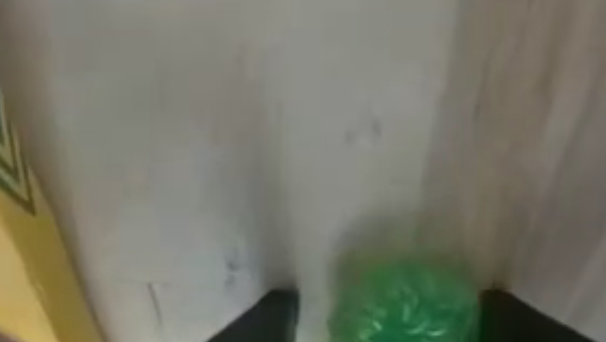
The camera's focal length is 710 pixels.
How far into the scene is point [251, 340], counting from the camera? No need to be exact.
Looks like 0.08 m.
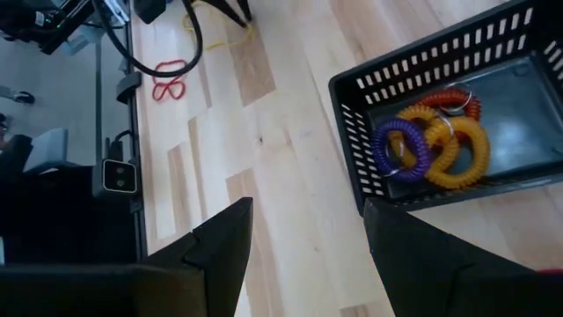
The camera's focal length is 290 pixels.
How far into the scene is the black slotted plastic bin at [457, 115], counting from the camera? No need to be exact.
Looks like 0.22 m.
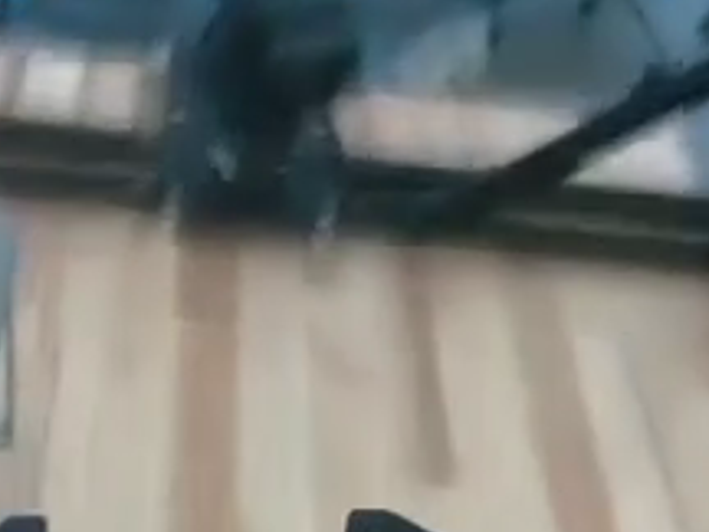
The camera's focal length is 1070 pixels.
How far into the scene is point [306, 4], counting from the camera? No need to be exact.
Looks like 0.68 m.
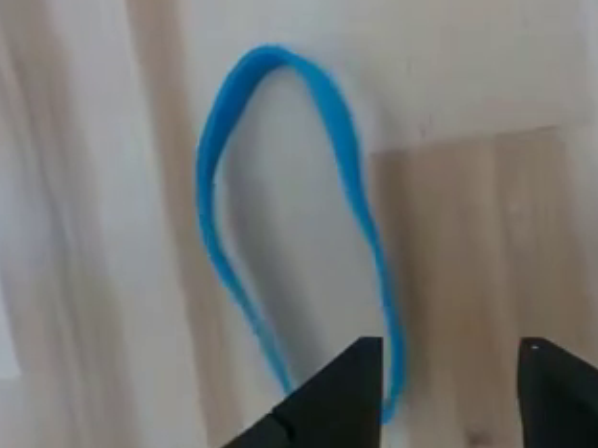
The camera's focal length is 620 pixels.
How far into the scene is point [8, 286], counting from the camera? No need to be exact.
Looks like 0.15 m.
